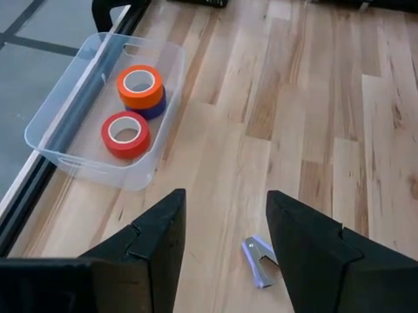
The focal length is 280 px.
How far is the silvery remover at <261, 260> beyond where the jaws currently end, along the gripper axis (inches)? The silvery remover at <261, 260>: 6.4 in.
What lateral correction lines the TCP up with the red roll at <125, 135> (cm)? I'd say 12.1 cm left.
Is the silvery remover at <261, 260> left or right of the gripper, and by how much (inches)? Estimate: 2.1 in right.
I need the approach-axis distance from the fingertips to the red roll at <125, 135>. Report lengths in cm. 28.7 cm more.
